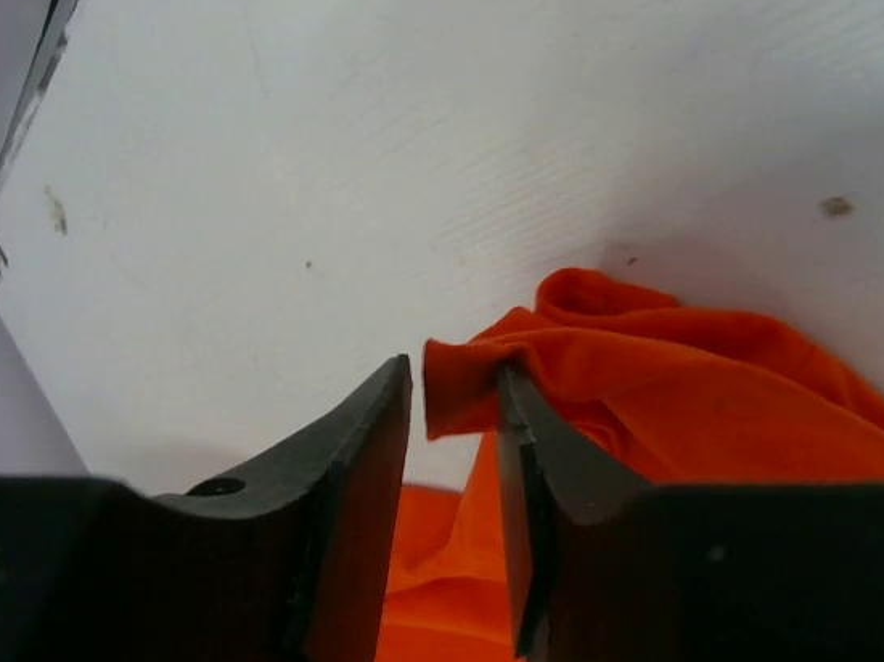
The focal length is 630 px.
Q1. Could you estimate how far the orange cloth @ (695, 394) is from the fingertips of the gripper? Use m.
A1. 0.061

